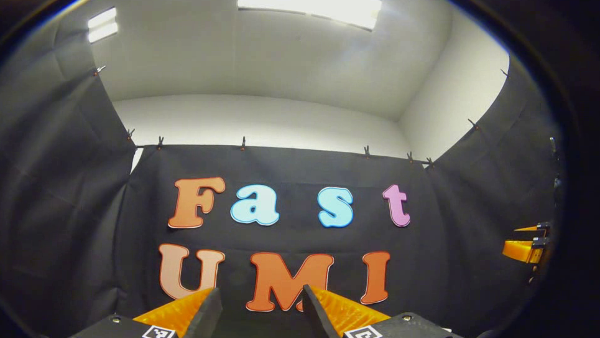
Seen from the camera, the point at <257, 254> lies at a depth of 76 centimetres.
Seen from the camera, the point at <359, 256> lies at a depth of 83 centimetres.
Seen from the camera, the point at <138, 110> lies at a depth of 209 centimetres.
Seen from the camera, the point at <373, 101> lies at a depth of 265 centimetres.
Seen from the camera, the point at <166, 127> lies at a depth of 199 centimetres.
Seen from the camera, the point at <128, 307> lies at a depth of 41 centimetres.
